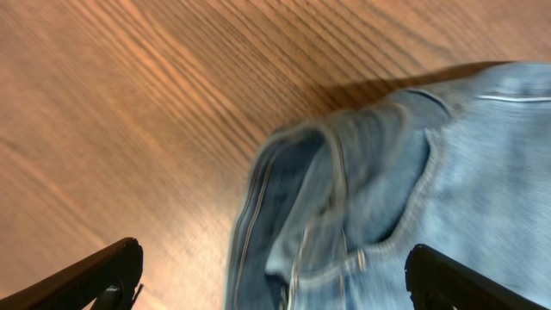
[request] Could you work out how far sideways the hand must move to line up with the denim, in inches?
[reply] Right 3.7 inches
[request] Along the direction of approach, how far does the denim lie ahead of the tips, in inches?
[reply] 3.6 inches
